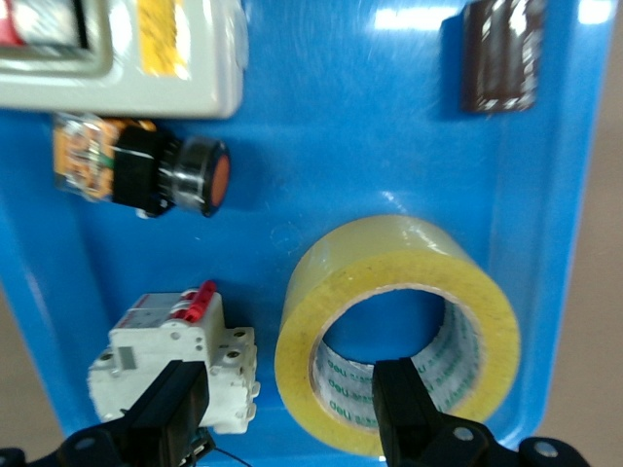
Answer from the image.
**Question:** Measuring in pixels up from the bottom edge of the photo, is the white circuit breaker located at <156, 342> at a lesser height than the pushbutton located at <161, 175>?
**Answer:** yes

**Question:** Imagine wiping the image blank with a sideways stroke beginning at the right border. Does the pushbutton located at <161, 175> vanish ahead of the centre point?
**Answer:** no

